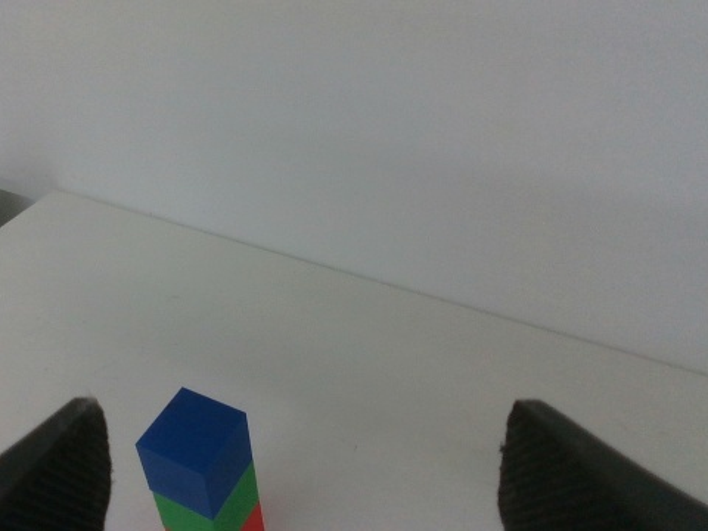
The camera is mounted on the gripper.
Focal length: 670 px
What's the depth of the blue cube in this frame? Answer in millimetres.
I'd estimate 389 mm.
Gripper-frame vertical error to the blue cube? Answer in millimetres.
Looks like 163 mm down.
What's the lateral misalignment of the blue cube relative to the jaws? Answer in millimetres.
53 mm left, approximately.
